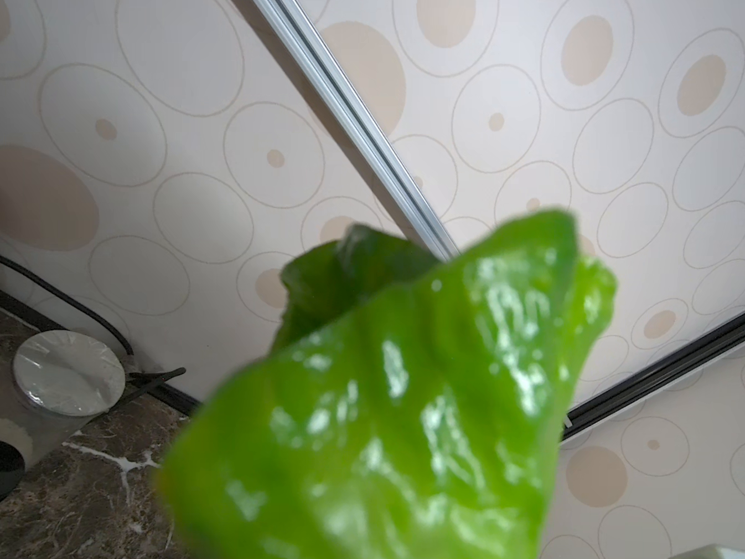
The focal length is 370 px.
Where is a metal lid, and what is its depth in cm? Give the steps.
Position in the image: (66, 367)
Opposite edges: (55, 412), (81, 334)
Apparent size = √((81 - 55)² + (412 - 334)²) = 82 px
Actual size ≈ 6.2 cm
Distance = focal length × actual size / apparent size = 370 × 6.2 / 82 = 28.0 cm
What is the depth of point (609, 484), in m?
0.664
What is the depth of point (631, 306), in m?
0.623
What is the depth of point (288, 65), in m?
0.363
